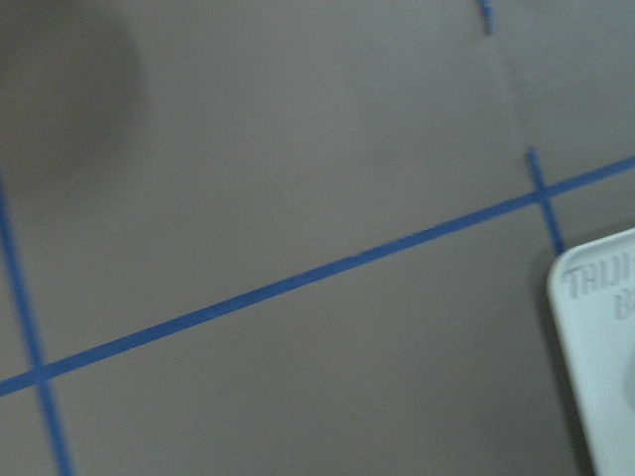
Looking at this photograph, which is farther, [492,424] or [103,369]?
[492,424]

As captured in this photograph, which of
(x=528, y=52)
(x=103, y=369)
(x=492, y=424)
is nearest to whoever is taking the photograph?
(x=103, y=369)

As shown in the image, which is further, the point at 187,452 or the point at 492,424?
the point at 492,424

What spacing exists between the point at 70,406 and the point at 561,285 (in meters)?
0.391

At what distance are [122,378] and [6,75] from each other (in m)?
0.246

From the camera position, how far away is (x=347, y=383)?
14.13 inches

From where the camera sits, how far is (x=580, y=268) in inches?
14.92

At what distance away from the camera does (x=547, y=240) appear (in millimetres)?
383

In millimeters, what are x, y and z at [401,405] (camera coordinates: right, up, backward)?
(65, -129, -362)

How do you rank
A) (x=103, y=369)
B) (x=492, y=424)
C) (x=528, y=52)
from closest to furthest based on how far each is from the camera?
(x=103, y=369) → (x=492, y=424) → (x=528, y=52)

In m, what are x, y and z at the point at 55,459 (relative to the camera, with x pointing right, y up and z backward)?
(-0.191, -0.159, -0.333)

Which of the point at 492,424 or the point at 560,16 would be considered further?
the point at 560,16

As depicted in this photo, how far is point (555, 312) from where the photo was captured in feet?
1.242

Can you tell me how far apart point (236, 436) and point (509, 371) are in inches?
8.71

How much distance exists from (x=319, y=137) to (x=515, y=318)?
0.217 metres

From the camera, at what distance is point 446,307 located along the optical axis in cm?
37.1

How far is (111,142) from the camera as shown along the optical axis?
354 mm

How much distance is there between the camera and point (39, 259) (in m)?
0.343

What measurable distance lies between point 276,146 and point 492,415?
0.275 metres

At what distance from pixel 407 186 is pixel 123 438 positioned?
0.290 m

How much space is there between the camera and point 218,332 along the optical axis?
13.87 inches

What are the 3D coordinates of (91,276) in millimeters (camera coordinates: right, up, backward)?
(-170, -27, -346)

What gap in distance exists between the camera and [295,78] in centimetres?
37.2
